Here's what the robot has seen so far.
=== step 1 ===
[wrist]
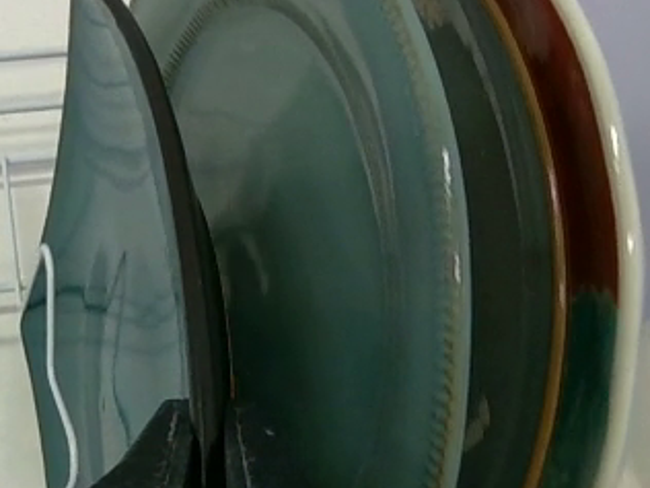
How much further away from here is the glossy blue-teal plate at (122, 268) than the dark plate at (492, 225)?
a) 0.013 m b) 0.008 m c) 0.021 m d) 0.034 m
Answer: d
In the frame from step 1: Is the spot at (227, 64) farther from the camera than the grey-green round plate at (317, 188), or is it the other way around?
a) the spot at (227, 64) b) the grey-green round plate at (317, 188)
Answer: a
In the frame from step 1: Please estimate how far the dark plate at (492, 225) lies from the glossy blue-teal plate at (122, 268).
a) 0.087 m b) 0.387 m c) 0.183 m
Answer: a
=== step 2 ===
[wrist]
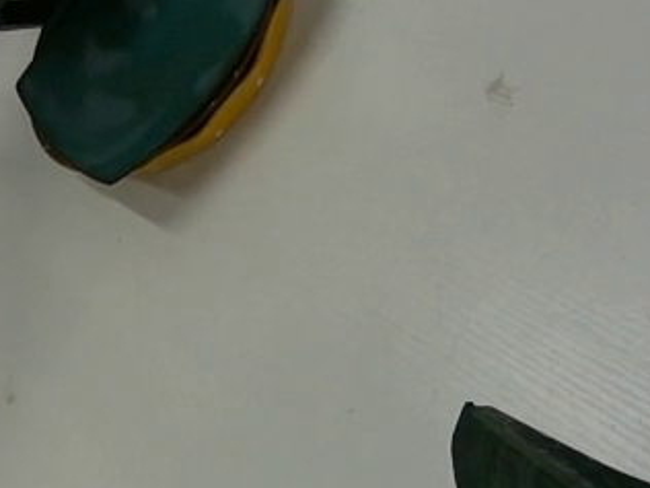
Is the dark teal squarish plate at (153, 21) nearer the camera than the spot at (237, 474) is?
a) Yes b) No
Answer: b
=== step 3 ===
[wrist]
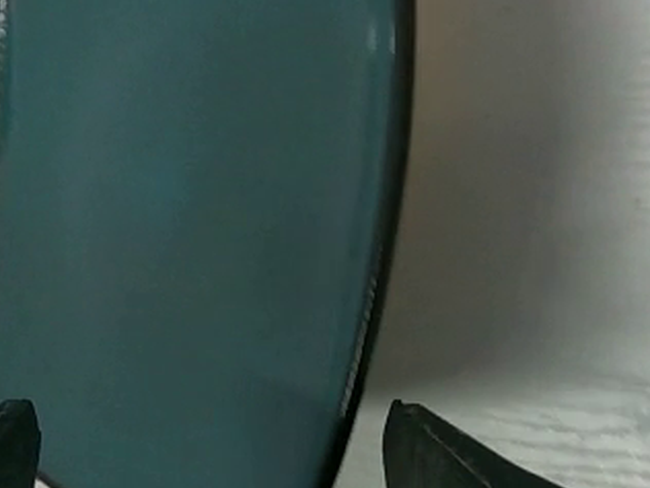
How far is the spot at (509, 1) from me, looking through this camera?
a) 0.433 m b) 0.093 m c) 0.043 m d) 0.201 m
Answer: d
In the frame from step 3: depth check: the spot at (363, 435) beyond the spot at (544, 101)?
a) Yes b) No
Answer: a
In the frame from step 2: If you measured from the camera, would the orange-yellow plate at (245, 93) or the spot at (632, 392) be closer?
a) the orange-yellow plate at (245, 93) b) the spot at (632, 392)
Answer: b
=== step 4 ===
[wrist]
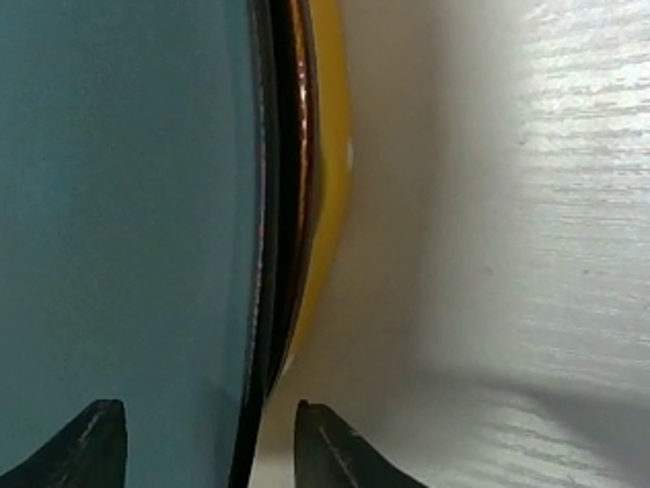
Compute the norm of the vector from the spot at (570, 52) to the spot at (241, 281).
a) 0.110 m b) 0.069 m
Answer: b
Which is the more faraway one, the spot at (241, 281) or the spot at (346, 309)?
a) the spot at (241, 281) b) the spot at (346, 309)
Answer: b
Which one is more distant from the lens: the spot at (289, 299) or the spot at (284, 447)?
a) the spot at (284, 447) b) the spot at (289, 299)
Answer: a
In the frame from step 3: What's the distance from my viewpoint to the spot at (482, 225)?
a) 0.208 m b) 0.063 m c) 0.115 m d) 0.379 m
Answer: a
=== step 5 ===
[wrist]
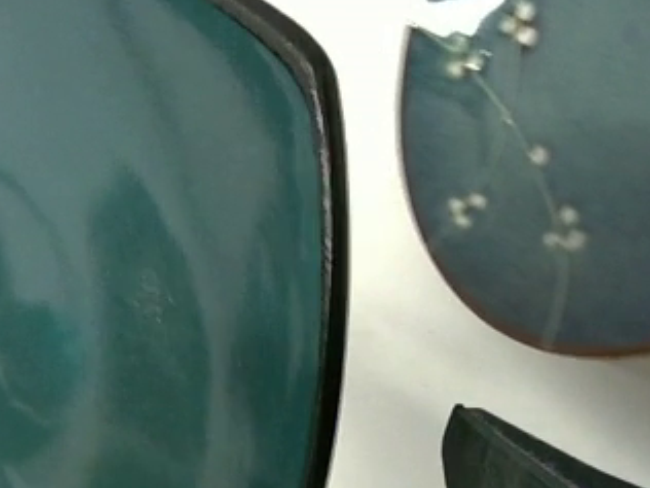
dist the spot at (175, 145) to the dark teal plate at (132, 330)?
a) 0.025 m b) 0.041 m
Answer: b
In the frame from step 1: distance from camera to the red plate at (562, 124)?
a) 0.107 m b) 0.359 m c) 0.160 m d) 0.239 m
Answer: c
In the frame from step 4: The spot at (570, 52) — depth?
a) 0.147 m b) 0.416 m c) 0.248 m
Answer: a
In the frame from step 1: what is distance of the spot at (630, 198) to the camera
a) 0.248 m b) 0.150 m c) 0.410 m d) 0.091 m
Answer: b
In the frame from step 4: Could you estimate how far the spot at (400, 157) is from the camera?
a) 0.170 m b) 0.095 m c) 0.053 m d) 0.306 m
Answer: a
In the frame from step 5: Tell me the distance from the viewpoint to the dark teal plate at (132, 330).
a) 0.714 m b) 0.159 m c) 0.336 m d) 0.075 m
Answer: b
